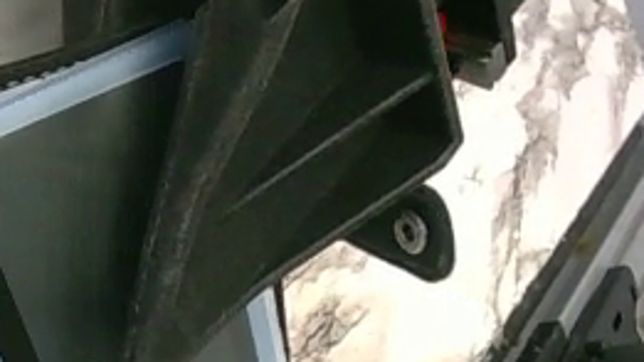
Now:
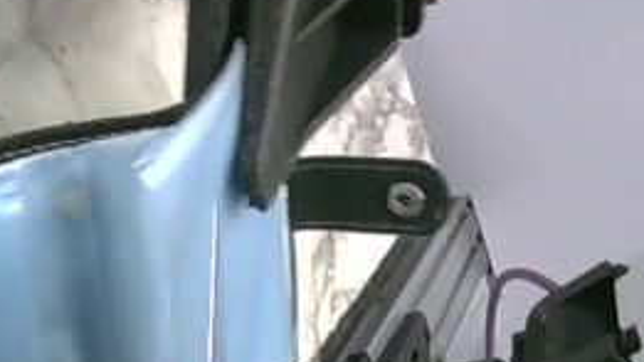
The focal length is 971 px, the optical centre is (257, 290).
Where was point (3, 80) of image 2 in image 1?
hidden
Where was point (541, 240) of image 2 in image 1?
out of view
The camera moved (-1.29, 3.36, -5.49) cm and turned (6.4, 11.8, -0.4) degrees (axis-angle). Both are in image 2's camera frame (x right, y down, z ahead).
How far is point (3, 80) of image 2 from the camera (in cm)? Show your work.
Match in image 1: hidden, so can't triangulate
Depth by eye: about 29.0 cm
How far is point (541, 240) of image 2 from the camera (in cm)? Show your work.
Match in image 1: out of view, so can't triangulate
Depth by eye: about 76.9 cm
